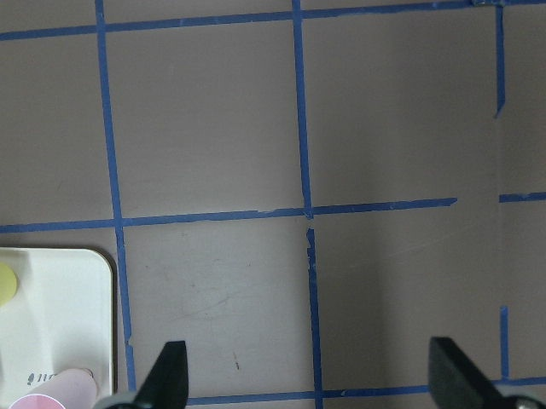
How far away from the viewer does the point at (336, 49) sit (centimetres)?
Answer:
48.2
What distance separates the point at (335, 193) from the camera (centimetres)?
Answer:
49.5
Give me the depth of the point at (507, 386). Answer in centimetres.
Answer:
51.1
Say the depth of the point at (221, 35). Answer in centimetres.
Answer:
48.2
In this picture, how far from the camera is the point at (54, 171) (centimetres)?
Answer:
49.7
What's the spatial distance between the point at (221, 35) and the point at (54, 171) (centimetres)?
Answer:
26.9
